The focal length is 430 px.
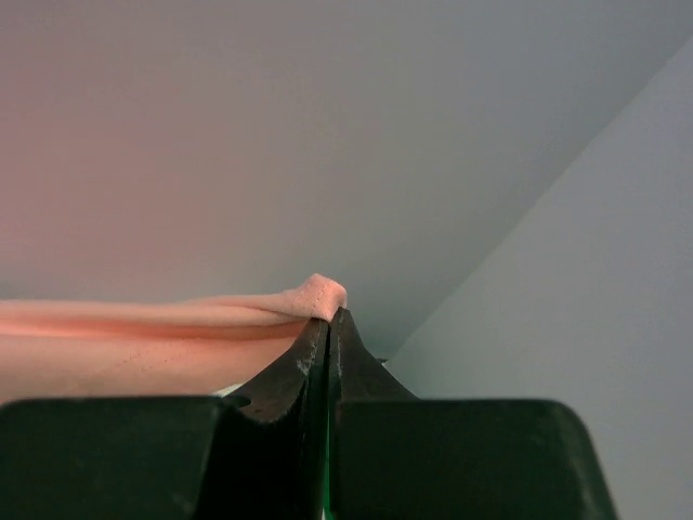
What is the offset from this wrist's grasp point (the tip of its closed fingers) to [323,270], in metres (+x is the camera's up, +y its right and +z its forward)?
(0.009, -0.030, 0.443)

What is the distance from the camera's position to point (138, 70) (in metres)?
0.36

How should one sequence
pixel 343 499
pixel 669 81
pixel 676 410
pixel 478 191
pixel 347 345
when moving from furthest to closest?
pixel 478 191 > pixel 669 81 > pixel 676 410 > pixel 347 345 > pixel 343 499

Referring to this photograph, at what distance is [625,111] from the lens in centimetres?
42.3

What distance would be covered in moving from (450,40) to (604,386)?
346 mm

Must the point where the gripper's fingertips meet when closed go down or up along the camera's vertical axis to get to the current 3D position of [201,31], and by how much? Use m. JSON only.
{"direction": "up", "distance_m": 0.207}

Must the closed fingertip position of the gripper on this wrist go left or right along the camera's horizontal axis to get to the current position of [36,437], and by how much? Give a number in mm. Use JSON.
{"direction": "left", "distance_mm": 19}

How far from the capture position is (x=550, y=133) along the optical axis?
450 mm

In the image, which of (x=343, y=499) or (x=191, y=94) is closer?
(x=343, y=499)

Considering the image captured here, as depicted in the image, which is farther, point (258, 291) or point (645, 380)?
point (258, 291)

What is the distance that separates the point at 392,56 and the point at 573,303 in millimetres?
307

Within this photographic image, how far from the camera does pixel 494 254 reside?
0.58 meters

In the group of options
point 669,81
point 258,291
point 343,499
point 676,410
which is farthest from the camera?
point 258,291

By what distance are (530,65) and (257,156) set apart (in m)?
0.28

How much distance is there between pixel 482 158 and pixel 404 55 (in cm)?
15.1

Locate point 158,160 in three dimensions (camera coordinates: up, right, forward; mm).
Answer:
(104, -194, 434)

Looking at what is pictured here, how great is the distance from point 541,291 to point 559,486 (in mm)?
503

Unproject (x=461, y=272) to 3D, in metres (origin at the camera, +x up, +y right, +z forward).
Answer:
(-0.014, 0.165, 0.625)

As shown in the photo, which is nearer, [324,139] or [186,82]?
[186,82]

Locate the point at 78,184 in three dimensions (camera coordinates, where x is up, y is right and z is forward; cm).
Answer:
(8.3, -28.5, 44.6)

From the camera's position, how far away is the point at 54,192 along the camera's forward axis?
0.45 m

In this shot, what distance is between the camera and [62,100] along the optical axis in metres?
0.38

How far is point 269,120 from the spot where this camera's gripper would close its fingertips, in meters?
0.31

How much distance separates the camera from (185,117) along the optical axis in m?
0.40

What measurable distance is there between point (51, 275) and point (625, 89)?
0.70m

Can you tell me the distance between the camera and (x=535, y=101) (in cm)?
42.1

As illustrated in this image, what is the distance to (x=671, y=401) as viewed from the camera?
0.35 m
